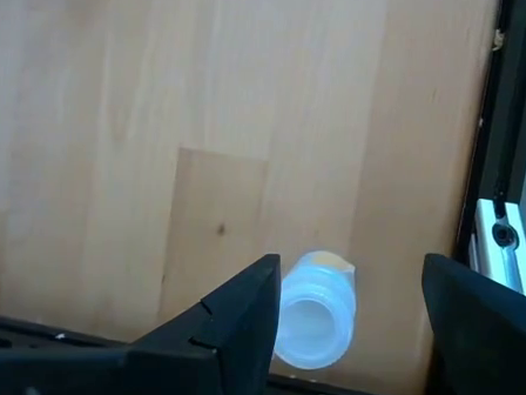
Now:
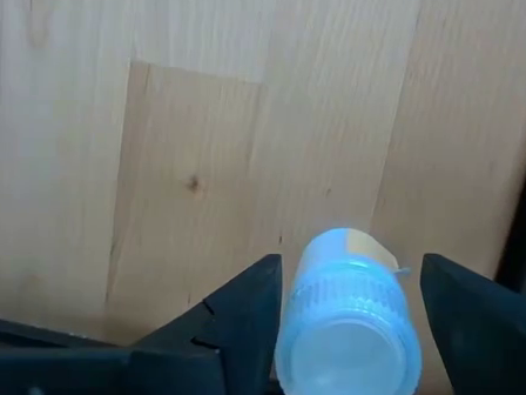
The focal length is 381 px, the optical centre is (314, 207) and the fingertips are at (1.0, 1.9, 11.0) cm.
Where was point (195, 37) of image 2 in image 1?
[222, 131]
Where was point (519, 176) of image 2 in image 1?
[454, 215]
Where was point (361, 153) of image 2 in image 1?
[337, 204]
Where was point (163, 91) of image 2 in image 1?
[200, 167]
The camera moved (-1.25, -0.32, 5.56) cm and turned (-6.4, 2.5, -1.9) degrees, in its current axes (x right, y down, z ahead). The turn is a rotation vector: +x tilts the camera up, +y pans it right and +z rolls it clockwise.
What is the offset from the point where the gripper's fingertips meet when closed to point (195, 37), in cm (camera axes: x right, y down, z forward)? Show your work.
In image 1: (222, 131)
Lens distortion: small
Without the rotation = (222, 131) rotated by (6.4, -2.5, 1.9) degrees = (205, 81)
Disparity in y = 81 - 37 = 44 px
Pixels from centre = 81 - 207 = -126 px
Depth = (focal length × move down - pixels from centre × move ahead) / disparity = (381 × (-0.32) - (-126) × 5.56) / 44 = (-121.92 - (-700.56)) / 44 = 578.64 / 44 = 13.2 cm
Right of the camera = (x - centre x) × depth / focal length = (195 - 314) × 13.2 / 381 = -4.1 cm
Down from the camera = (y - centre y) × depth / focal length = (37 - 207) × 13.2 / 381 = -5.9 cm
Offset = (right, down, depth) - fingertips = (-4.1, -5.9, 13.2) - (1.0, 1.9, 11.0) = (-5.1, -7.8, 2.2) cm
If I closed now, would that point be between the fingertips? no
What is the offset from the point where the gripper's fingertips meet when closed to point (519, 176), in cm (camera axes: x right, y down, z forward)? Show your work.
In image 1: (454, 215)
Lens distortion: small
Without the rotation = (454, 215) rotated by (6.4, -2.5, 1.9) degrees = (436, 177)
Disparity in x = 436 - 519 = -83 px
Pixels from centre = 436 - 314 = 122 px
Depth = (focal length × move right - pixels from centre × move ahead) / disparity = (381 × (-1.25) - 122 × 5.56) / (-83) = (-476.25 - 678.32) / (-83) = -1154.57 / (-83) = 13.9 cm
Right of the camera = (x - centre x) × depth / focal length = (519 - 314) × 13.9 / 381 = 7.5 cm
Down from the camera = (y - centre y) × depth / focal length = (176 - 207) × 13.9 / 381 = -1.1 cm
Offset = (right, down, depth) - fingertips = (7.5, -1.1, 13.9) - (1.0, 1.9, 11.0) = (6.5, -3.0, 2.9) cm
If I closed now, would that point be between the fingertips? no
